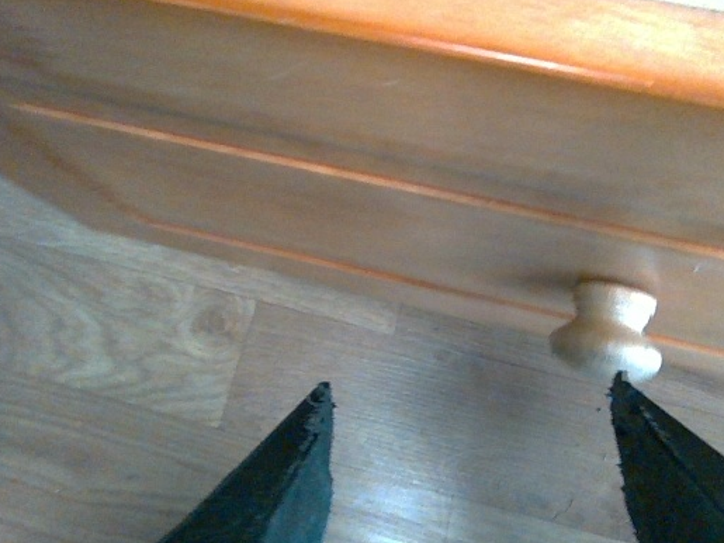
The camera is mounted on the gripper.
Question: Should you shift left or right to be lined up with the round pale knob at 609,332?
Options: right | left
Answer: right

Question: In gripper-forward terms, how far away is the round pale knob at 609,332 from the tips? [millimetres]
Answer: 19 millimetres

